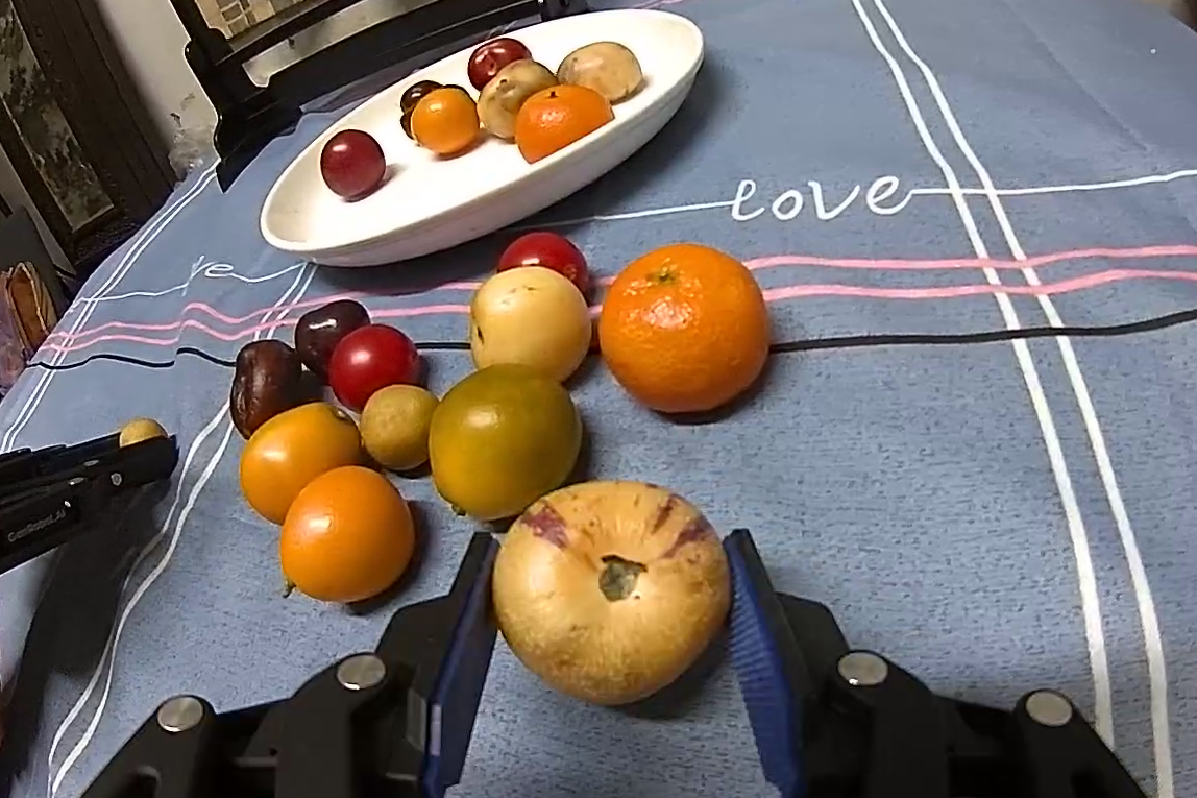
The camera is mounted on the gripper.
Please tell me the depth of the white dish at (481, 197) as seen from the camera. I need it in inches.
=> 8.7 in
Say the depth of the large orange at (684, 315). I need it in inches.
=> 6.0 in
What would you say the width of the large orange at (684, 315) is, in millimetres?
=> 43 mm
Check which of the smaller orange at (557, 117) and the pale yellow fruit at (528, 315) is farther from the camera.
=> the smaller orange
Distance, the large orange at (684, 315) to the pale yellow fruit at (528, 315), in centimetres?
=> 4.7 cm
